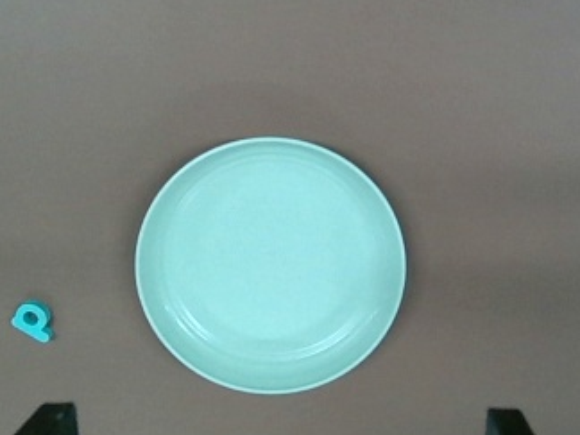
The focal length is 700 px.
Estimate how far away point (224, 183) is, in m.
0.515
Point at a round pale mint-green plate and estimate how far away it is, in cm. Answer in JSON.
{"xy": [271, 247], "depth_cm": 52.8}
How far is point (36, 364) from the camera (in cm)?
54.4
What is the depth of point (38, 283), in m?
0.530
